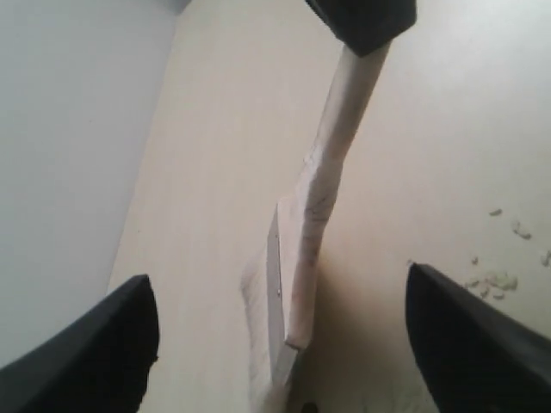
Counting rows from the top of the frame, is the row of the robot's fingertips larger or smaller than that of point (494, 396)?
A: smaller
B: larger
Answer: A
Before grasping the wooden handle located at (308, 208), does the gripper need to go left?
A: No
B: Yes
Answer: A
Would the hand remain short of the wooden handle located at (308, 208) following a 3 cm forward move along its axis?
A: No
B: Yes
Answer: B
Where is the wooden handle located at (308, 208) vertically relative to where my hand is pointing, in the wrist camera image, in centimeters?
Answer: Up: 0.8 cm.
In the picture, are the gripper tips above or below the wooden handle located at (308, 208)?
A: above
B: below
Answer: B
